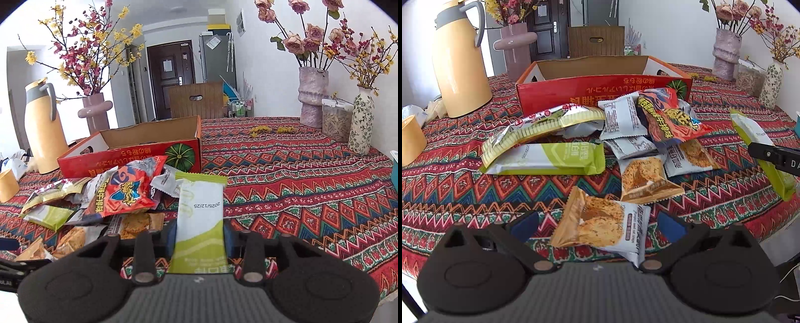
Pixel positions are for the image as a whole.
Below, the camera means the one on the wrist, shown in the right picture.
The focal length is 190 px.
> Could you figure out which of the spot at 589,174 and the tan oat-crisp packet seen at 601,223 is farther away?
the spot at 589,174
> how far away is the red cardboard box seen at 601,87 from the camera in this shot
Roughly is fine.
approx. 11 inches
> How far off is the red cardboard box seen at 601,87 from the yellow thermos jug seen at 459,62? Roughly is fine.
approx. 13 inches
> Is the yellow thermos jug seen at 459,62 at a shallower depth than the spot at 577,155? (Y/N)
N
